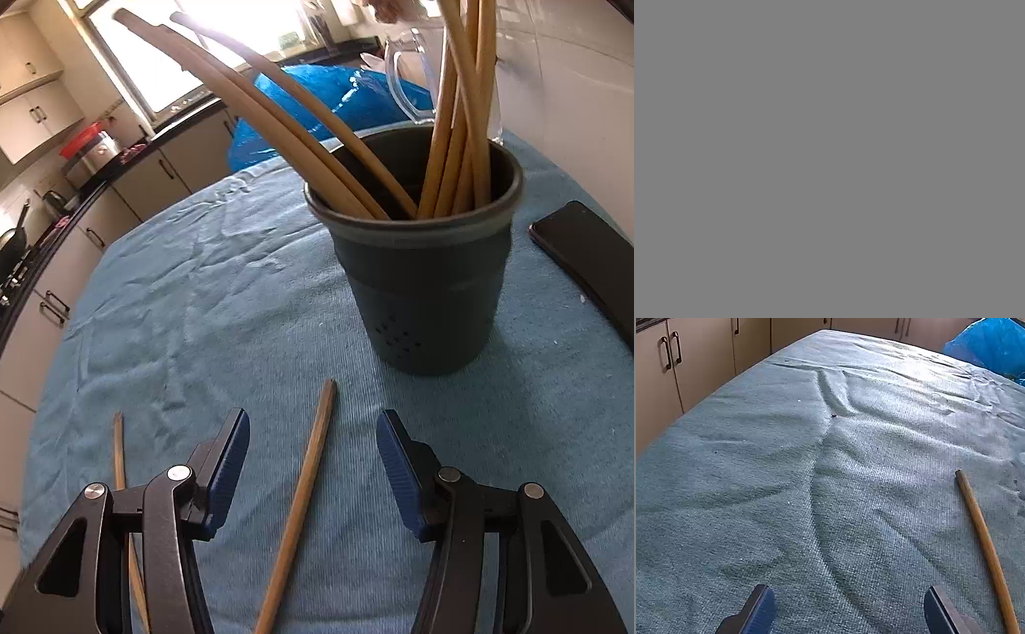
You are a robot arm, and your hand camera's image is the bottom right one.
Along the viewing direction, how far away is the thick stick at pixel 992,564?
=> approximately 5.4 in
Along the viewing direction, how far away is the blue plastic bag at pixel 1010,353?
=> approximately 23.9 in
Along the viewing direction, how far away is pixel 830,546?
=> approximately 5.7 in
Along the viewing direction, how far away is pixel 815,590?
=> approximately 4.9 in
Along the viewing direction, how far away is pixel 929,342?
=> approximately 48.6 in
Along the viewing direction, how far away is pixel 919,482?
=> approximately 7.4 in
